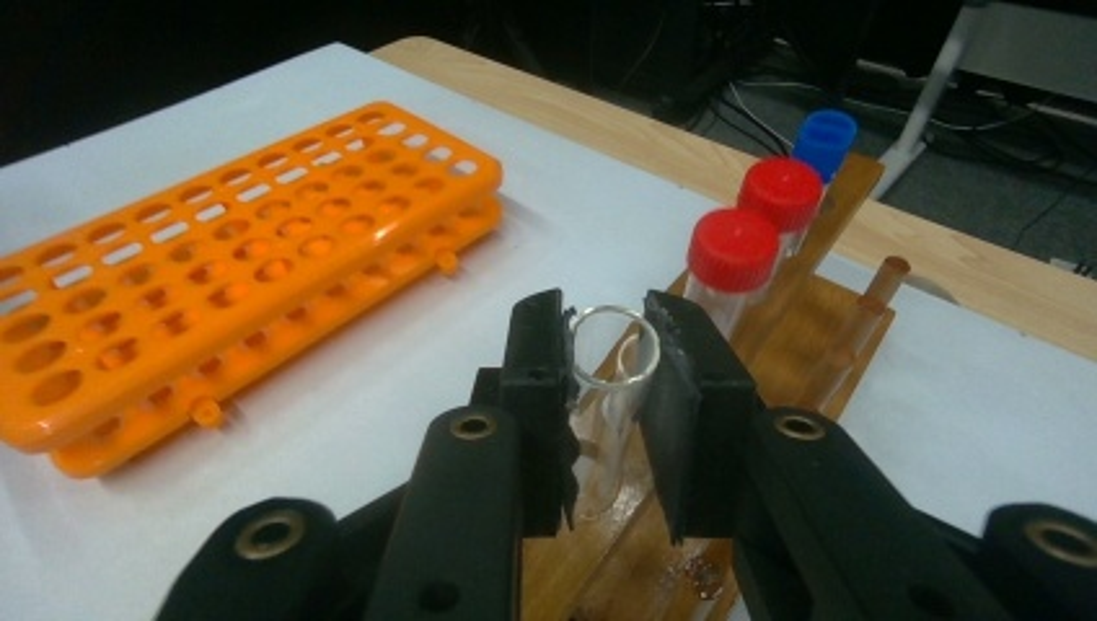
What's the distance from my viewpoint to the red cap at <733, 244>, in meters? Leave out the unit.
0.134

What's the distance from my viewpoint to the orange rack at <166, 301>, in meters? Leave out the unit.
0.253

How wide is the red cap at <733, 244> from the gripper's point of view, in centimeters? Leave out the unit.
2.0

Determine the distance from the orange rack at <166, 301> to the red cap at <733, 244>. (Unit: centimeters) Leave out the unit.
24.7

